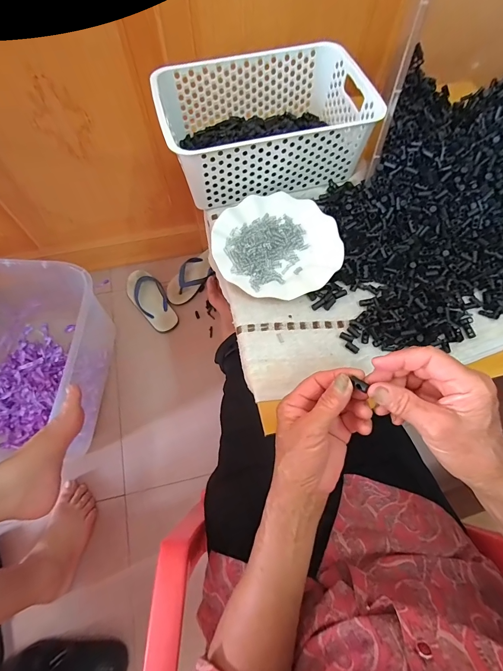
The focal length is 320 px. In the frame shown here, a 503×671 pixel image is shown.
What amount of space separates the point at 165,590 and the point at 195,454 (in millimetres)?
562

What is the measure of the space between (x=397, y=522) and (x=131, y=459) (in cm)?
66.0

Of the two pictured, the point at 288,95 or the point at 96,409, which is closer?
the point at 288,95

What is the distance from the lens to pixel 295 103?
1.912 feet

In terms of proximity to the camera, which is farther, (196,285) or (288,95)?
(196,285)

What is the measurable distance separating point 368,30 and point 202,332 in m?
0.761

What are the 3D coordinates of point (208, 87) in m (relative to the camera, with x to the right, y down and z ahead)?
(-0.070, -0.402, 0.526)

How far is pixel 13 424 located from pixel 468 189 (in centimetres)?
107.8

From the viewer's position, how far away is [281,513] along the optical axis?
29.9 cm

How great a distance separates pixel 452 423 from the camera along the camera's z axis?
10.01 inches

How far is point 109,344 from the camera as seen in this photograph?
937 mm

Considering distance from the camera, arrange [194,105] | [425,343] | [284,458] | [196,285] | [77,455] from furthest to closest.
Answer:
[196,285] > [77,455] > [194,105] > [425,343] > [284,458]

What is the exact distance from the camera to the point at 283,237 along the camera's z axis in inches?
19.09

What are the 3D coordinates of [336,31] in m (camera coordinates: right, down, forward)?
(0.155, -0.553, 0.590)

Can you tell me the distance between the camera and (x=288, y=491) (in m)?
0.292

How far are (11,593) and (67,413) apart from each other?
0.347 metres

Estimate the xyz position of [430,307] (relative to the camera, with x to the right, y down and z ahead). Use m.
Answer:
(0.239, -0.037, 0.433)

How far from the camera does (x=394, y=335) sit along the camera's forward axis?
42.0cm

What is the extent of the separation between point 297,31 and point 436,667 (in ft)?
2.828

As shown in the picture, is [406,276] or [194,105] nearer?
[406,276]

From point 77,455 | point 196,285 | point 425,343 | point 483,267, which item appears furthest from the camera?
point 196,285

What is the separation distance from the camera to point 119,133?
26.56 inches

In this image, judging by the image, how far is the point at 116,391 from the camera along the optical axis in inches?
34.98
